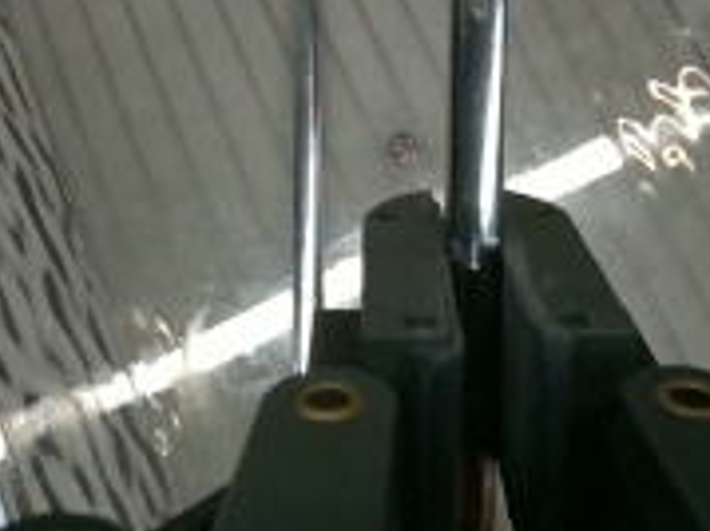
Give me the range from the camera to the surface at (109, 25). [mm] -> It's 206 millimetres away.
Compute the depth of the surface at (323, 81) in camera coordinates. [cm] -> Roughly 20.0 centimetres from the viewpoint.
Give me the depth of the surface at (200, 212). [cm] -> It's about 19.6 centimetres away.
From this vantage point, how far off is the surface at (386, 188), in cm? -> Roughly 19.5 centimetres.
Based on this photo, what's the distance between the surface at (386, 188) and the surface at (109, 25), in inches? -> About 3.1 inches, straight-line.
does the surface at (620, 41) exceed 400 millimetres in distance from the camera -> nope
